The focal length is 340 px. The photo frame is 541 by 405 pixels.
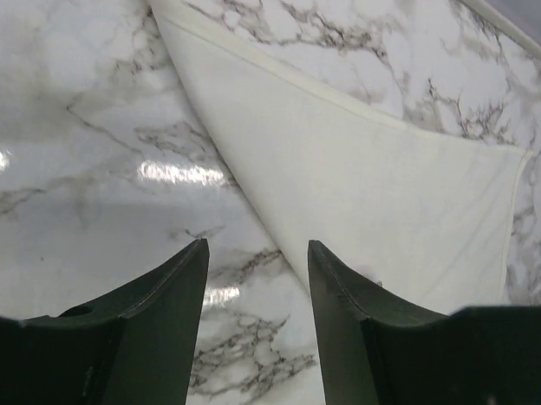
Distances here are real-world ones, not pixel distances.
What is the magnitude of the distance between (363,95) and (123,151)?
0.18 meters

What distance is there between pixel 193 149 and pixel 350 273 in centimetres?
12.4

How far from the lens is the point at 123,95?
170mm

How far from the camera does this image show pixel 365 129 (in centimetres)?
26.7

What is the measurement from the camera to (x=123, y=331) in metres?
0.06

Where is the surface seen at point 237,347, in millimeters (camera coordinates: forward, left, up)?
(229, 22, -99)

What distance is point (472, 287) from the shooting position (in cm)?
39.9

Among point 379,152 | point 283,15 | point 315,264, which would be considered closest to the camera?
point 315,264

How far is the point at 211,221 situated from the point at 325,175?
0.09 m

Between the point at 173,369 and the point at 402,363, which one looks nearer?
the point at 402,363

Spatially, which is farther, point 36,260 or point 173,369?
point 36,260

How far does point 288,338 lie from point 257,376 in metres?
0.03

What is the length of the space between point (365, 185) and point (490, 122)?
20.8 centimetres

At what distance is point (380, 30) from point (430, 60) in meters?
0.07

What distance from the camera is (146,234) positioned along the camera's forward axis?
0.18m

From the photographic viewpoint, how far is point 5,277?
153 millimetres

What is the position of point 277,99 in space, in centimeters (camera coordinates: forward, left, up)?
(21.9, -0.4, 6.7)

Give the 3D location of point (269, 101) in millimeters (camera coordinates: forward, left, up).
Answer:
(216, 1, 64)

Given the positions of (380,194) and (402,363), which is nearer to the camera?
(402,363)

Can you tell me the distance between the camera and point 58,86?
155 mm

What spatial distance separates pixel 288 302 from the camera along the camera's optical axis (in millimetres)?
248

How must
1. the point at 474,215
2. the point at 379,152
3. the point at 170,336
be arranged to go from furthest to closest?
1. the point at 474,215
2. the point at 379,152
3. the point at 170,336

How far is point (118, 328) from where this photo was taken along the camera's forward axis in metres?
0.06
